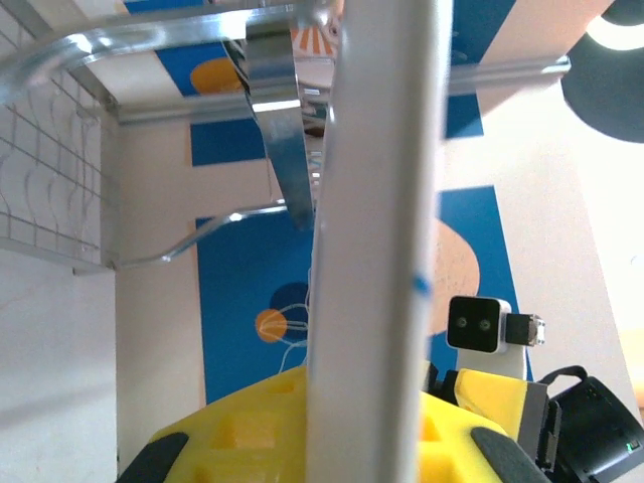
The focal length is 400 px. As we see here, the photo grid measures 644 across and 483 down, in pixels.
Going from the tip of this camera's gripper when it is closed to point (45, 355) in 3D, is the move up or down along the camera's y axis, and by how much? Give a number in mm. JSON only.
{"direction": "down", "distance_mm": 112}

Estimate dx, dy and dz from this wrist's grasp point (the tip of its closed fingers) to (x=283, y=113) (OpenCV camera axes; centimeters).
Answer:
(-2.7, -11.9, 16.6)

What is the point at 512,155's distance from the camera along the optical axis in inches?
32.36

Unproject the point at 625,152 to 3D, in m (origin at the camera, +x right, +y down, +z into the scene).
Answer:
(1.749, -0.510, 2.262)

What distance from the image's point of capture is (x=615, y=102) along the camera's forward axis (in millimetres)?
2329

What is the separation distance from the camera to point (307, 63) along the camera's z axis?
0.316m

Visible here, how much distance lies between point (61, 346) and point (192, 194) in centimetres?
37.5

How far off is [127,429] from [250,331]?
0.282m

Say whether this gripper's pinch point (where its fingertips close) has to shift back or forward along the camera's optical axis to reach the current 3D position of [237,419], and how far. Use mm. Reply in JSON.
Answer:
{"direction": "back", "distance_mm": 23}

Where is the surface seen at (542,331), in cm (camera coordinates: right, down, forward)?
(16.9, 7.0, 30.2)

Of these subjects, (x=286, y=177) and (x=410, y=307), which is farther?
(x=286, y=177)

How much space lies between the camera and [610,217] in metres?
2.177

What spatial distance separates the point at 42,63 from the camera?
0.747 ft

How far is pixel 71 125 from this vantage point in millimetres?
553

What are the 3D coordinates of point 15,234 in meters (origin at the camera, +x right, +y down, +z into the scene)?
(-0.334, -0.006, 0.426)

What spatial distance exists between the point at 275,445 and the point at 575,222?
0.902 meters

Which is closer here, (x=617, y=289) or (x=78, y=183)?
(x=78, y=183)

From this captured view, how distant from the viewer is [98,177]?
1.989ft

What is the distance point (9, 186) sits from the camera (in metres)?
0.427

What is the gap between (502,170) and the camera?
0.817 meters

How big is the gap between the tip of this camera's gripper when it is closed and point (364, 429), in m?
0.042

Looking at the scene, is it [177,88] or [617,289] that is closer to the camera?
[177,88]

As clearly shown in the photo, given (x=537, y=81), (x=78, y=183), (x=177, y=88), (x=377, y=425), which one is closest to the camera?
(x=377, y=425)

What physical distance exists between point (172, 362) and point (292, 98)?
646 millimetres

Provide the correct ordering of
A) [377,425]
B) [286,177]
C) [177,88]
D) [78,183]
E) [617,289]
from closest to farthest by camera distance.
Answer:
1. [377,425]
2. [286,177]
3. [78,183]
4. [177,88]
5. [617,289]

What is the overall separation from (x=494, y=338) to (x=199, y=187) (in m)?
0.670

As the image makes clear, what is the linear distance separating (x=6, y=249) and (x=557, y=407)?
534 mm
